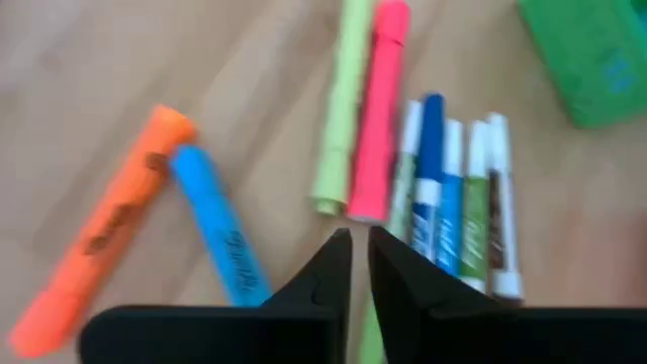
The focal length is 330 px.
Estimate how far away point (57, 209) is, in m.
0.16
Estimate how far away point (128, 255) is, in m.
0.16
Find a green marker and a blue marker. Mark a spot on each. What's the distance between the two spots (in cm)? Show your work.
Green marker: at (338, 141), depth ≈ 15.4 cm
Blue marker: at (227, 246), depth ≈ 14.3 cm
Difference across the image ≈ 6.8 cm
Depth difference = 15.4 - 14.3 = 1.1 cm
Distance = sqrt(difference across the image^2 + depth difference^2) = sqrt(6.8^2 + 1.1^2) = 6.9 cm
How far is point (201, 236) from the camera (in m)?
0.16
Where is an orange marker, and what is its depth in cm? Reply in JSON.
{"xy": [45, 327], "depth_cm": 13.8}
